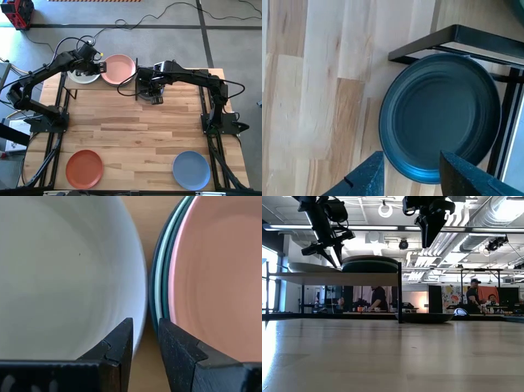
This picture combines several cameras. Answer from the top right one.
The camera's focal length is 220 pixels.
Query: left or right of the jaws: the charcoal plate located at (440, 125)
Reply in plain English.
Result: Right, as far as I can tell.
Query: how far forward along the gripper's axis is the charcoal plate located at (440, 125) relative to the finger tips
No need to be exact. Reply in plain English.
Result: Around 23 centimetres to go.
